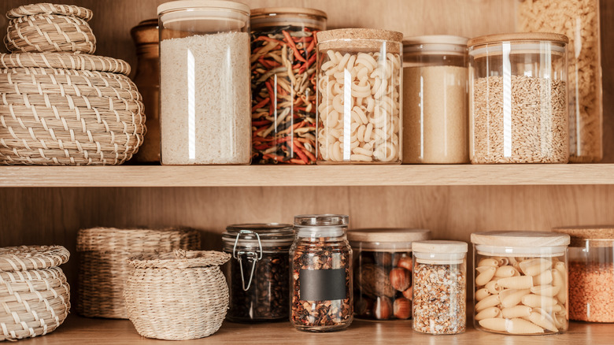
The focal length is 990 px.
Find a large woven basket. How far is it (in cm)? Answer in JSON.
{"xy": [116, 265], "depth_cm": 114.4}
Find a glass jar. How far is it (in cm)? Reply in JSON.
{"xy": [282, 86], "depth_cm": 111.2}
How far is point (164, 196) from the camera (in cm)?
125.4
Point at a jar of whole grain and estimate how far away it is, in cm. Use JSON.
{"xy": [518, 99], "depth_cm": 106.7}
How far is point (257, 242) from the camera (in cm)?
113.1
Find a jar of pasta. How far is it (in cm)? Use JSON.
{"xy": [360, 97], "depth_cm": 106.2}
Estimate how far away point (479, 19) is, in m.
1.244
